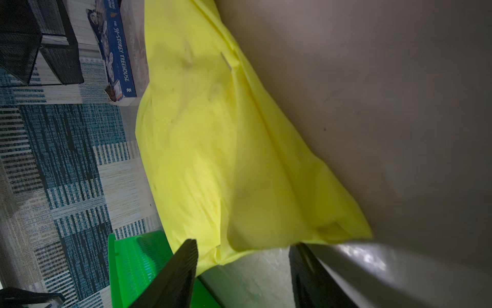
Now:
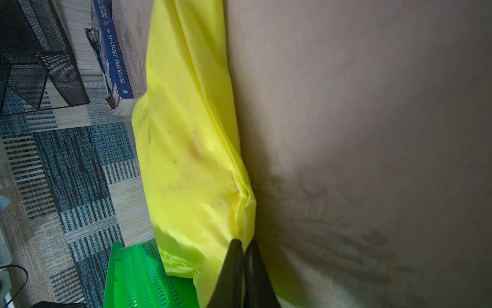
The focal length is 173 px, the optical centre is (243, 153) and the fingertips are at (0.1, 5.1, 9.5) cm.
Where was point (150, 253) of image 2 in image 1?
[146, 251]
